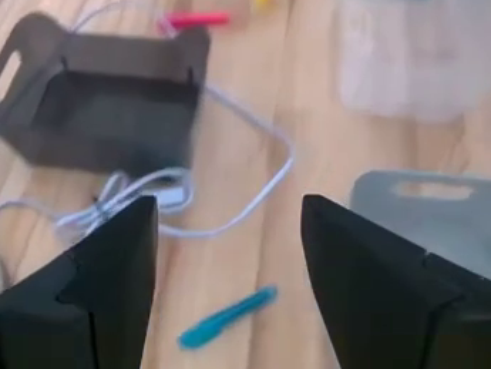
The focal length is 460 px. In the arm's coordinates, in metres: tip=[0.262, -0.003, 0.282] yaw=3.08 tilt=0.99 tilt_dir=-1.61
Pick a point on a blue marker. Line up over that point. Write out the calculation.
Blue marker: pixel (228, 316)
Going straight down, the gripper lands: below the image
Error right in the image ≈ 0.006 m
Error up in the image ≈ 0.055 m
Image right, in the arm's axes = (cos(yaw), sin(yaw)) = (cos(3.08), sin(3.08)) = (-0.998, 0.062)
Image up, in the arm's axes = (-sin(yaw), cos(yaw)) = (-0.062, -0.998)
Move = error right * image right + error up * image up = 0.006 * (-0.998, 0.062) + 0.055 * (-0.062, -0.998) = (-0.009, -0.055) m
Target = tip + move = (0.262, -0.003) + (-0.009, -0.055) = (0.253, -0.058) m
Distance to move = sqrt((-0.009)^2 + (-0.055)^2) = 0.056 m
Lined up to begin with (within 0.02 m)? 0.056 >= 0.02, so no
